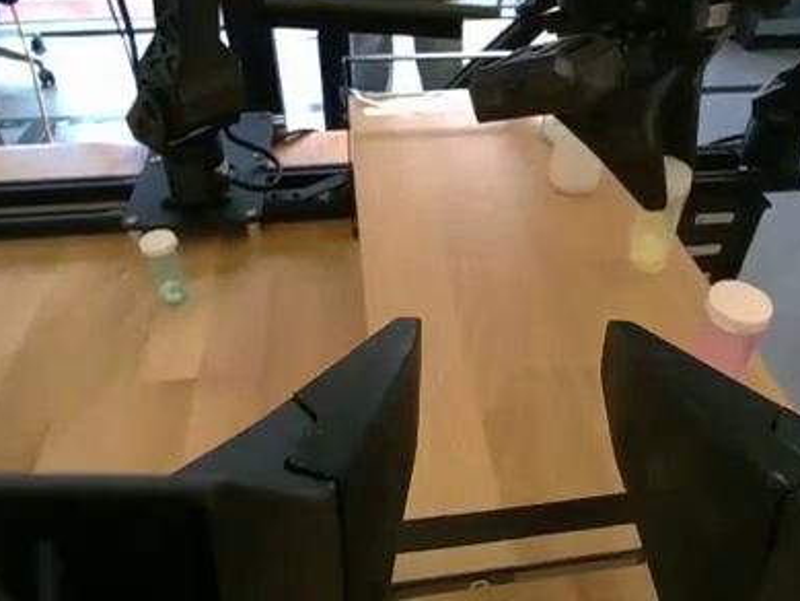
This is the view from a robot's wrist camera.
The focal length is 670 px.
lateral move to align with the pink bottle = 11 cm right
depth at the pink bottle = 28 cm
